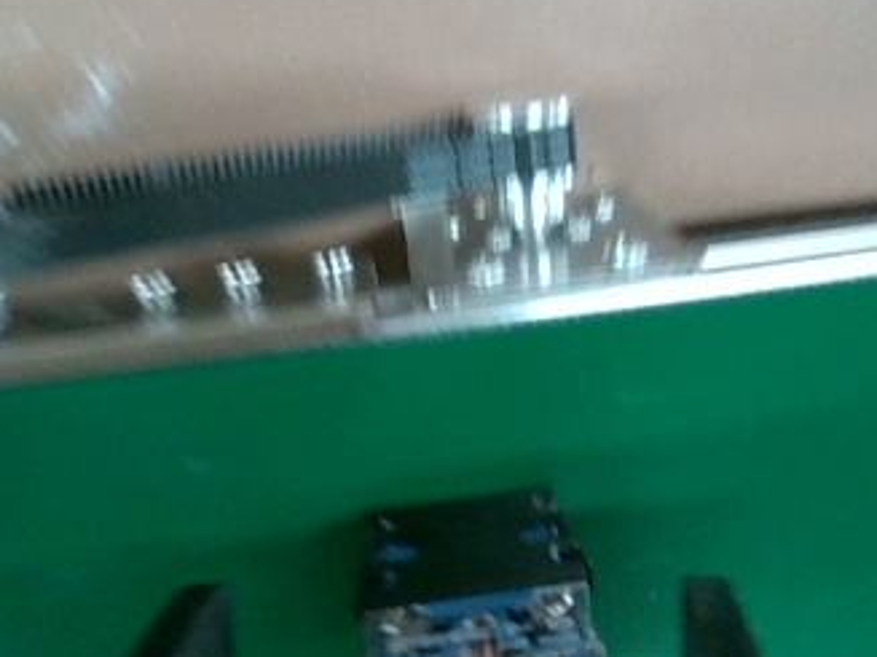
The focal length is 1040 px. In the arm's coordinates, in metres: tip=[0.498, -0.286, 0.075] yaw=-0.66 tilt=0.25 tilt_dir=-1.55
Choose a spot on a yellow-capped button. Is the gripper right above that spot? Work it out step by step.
Yellow-capped button: pixel (476, 652)
Going straight down, the gripper lands at: (458, 624)
Error right in the image ≈ 0.002 m
Error up in the image ≈ 0.001 m
Image right, in the arm's axes = (cos(yaw), sin(yaw)) = (cos(-0.66), sin(-0.66)) = (0.790, -0.613)
Image up, in the arm's axes = (-sin(yaw), cos(yaw)) = (0.613, 0.790)
Move = error right × image right + error up × image up = 0.002 × (0.790, -0.613) + 0.001 × (0.613, 0.790) = (0.002, 0.000) m
Goal = tip + move = (0.498, -0.286) + (0.002, 0.000) = (0.500, -0.286) m
Distance to move = √(0.002² + 0.000²) = 0.002 m
Lined up (within 0.02 m)? 0.002 < 0.02, so yes
